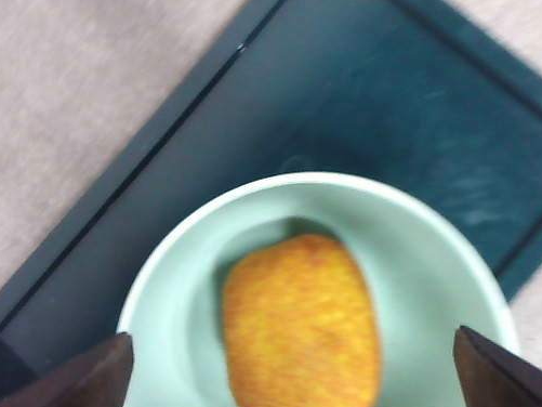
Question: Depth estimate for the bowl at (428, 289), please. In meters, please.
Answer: about 0.17 meters

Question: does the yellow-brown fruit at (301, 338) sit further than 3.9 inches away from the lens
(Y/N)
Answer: Y

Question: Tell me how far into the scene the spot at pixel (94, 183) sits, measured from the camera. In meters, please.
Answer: about 0.22 meters

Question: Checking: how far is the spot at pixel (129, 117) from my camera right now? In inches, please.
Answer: about 9 inches

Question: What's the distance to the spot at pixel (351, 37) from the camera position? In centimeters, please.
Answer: about 22 centimeters

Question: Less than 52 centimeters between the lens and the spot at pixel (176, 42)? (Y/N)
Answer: Y

